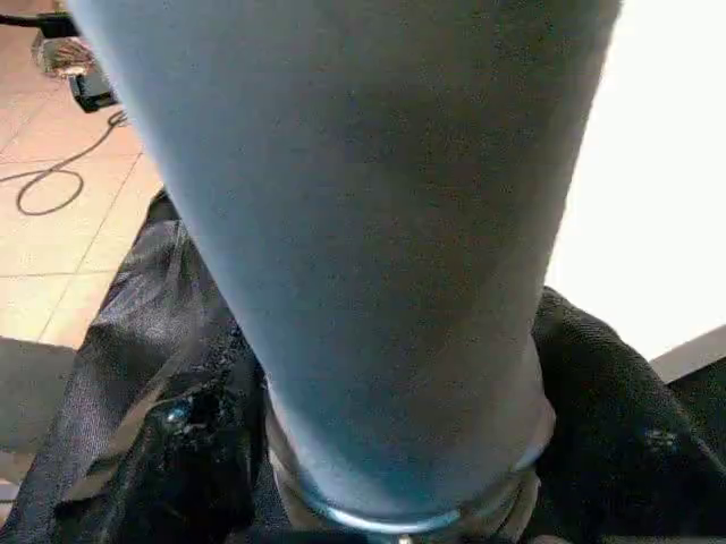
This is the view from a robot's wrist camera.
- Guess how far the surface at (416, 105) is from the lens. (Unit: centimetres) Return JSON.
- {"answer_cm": 3.9}
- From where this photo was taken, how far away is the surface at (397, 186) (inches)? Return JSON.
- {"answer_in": 1.7}
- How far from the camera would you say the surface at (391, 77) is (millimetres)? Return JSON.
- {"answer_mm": 37}
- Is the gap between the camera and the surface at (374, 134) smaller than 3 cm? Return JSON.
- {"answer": false}
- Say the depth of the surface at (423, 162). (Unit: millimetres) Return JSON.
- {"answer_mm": 42}
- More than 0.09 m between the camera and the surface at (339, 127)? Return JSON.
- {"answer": false}
